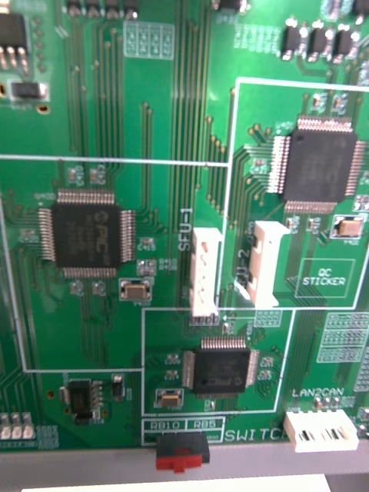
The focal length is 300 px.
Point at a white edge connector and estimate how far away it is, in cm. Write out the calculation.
Pixel: (264, 257)
Edges: (261, 308), (273, 221)
Size in pixels = √((273 − 261)² + (308 − 221)²) = 88 px
Real size ≈ 1.3 cm
Distance from the camera = focal length × real size / size in pixels = 300 × 1.3 / 88 = 4.4 cm
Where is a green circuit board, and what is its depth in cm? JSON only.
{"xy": [149, 131], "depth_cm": 4.2}
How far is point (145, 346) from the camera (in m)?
0.053
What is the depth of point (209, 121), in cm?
4.2
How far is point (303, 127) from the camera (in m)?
0.043
